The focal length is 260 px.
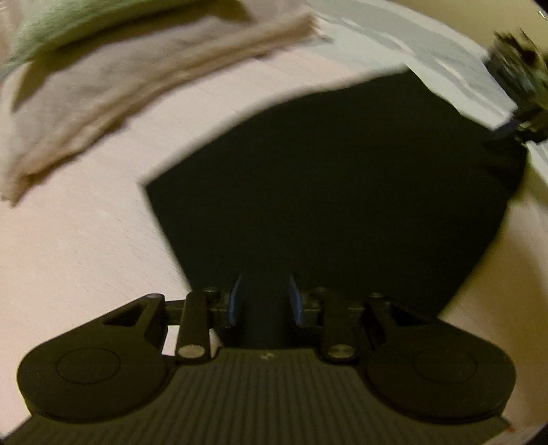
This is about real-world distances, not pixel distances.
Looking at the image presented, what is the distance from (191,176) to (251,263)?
0.382 feet

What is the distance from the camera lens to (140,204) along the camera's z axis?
246 mm

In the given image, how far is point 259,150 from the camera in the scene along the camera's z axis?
0.268 m

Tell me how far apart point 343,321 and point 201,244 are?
163mm

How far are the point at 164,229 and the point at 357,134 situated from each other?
23.4 cm

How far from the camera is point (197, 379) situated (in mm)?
53

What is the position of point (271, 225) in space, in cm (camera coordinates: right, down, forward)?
(-0.2, 0.0, 22.4)

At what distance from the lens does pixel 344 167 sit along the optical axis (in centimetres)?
25.2

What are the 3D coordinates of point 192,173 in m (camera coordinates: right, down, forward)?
(-0.084, -0.055, 0.258)

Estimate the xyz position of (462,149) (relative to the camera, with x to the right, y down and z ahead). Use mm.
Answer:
(256, -104, 268)

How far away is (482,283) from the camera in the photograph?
0.605 ft

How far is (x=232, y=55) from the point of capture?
38.8 cm

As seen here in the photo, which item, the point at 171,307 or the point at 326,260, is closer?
the point at 171,307

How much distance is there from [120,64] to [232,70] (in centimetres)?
19.7

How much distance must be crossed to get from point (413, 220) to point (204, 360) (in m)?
0.224

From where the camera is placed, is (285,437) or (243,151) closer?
(285,437)

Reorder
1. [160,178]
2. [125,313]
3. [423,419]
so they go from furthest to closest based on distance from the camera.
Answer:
[160,178], [125,313], [423,419]

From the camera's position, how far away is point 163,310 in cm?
9.1

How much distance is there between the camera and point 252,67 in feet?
1.299

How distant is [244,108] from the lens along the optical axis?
328 millimetres

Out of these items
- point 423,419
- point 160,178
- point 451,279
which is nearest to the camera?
point 423,419

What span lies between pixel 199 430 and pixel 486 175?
0.376m

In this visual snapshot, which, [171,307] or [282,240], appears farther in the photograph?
[282,240]
